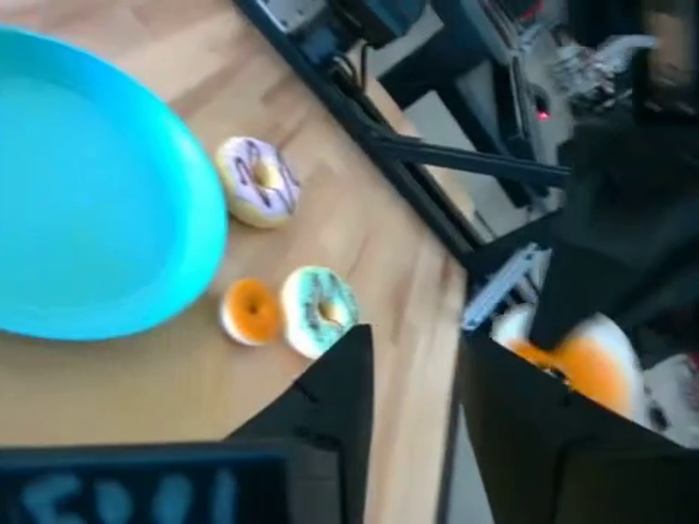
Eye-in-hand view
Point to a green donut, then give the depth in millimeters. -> (319,309), 391 mm
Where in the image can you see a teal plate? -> (42,191)
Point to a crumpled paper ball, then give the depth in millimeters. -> not found
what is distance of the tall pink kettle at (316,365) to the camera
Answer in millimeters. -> no tall pink kettle in this image
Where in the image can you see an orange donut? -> (248,309)
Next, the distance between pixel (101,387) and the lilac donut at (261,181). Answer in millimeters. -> around 201 mm
